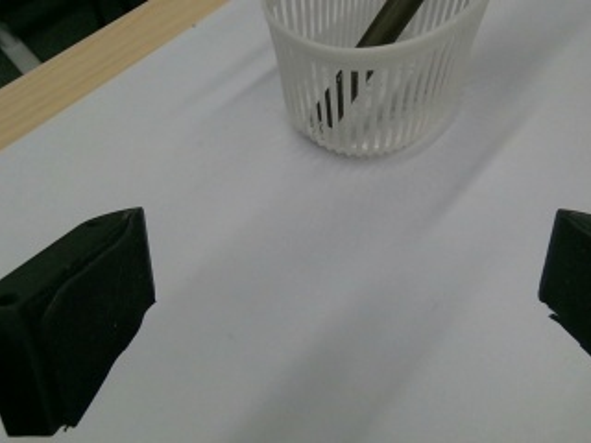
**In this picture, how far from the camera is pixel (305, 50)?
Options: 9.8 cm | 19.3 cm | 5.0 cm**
19.3 cm

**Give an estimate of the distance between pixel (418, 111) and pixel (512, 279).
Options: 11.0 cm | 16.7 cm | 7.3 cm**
11.0 cm

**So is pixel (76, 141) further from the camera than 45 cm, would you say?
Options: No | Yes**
No

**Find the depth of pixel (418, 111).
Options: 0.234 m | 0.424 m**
0.234 m

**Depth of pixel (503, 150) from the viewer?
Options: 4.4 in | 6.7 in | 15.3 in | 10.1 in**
10.1 in

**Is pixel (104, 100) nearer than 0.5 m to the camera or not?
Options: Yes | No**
Yes

